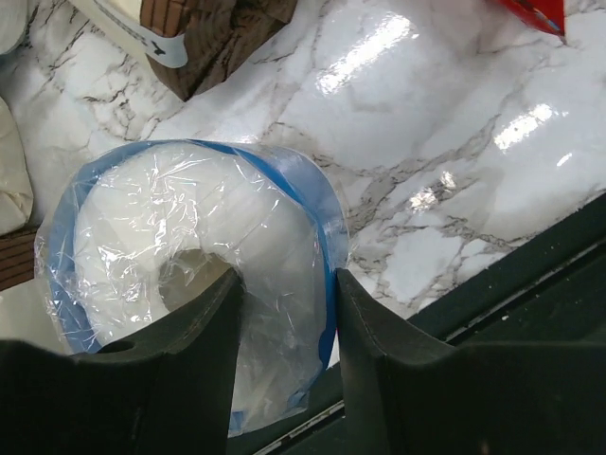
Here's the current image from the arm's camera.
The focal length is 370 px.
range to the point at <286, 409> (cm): 13.3
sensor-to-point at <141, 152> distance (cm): 12.6
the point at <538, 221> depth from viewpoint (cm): 24.4
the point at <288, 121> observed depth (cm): 23.6
